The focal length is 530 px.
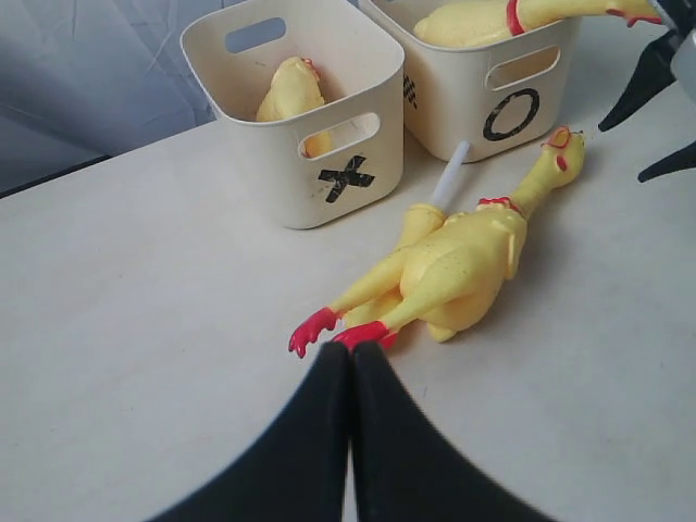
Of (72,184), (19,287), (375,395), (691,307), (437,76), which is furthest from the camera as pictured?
(72,184)

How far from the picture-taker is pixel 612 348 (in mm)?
422

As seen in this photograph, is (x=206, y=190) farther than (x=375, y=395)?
Yes

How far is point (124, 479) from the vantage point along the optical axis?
405 mm

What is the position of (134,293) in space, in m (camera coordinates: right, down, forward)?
(-0.208, 0.056, 0.527)

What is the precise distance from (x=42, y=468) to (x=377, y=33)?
475 millimetres

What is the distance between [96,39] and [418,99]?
0.47m

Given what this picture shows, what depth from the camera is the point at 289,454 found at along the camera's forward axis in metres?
0.07

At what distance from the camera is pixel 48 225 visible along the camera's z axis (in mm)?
612

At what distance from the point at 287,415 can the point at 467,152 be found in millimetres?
502

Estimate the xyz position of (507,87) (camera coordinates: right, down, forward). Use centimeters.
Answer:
(15.5, -14.4, 52.0)

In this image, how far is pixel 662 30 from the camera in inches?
28.15

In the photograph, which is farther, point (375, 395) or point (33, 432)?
point (33, 432)

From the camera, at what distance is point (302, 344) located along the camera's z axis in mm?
378

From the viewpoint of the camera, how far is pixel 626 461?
0.37 metres

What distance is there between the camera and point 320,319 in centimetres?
38.6

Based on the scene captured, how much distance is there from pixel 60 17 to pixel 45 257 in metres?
0.34

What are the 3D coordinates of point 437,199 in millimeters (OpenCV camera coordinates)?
(89, -36, 522)

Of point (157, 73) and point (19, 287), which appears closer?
point (19, 287)

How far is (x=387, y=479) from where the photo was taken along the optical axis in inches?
2.65

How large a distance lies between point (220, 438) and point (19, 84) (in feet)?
2.12

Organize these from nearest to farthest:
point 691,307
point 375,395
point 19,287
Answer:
point 375,395, point 691,307, point 19,287

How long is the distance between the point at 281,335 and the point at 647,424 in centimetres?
28.8
